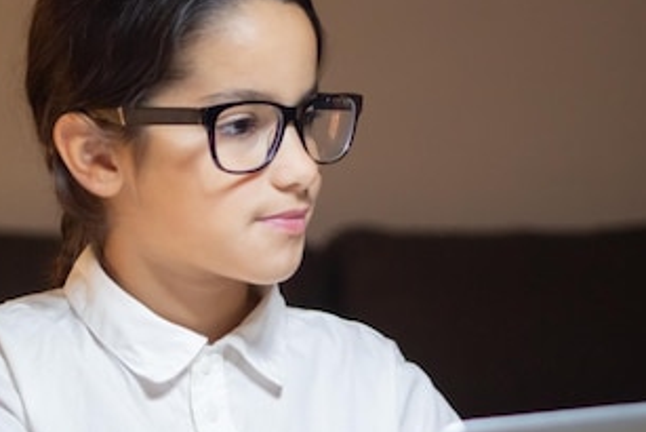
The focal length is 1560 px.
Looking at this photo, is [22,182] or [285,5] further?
[22,182]

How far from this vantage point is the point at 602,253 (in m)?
2.94

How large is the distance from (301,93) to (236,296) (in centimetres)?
20

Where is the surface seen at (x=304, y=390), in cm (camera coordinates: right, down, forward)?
(-2, 14, 127)

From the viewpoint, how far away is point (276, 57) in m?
1.15

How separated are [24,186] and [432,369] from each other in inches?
34.3

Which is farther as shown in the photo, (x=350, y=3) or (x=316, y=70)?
(x=350, y=3)

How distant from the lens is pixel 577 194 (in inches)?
130

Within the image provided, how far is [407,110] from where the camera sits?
10.5 feet

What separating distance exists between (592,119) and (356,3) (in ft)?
1.82

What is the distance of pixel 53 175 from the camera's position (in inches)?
49.6

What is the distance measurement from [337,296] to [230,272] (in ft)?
5.52

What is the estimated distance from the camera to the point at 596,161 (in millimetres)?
3292

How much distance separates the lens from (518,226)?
3.26 metres

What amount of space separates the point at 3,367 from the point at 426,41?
2.10m

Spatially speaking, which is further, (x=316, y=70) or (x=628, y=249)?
(x=628, y=249)

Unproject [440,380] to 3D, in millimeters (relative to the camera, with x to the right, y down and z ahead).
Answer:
(205, 287, 2737)

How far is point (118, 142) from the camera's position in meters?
1.19

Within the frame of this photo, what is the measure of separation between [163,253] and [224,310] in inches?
3.4

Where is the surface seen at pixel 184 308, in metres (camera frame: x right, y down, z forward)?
(-0.11, 0.07, 1.25)

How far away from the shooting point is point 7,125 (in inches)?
117
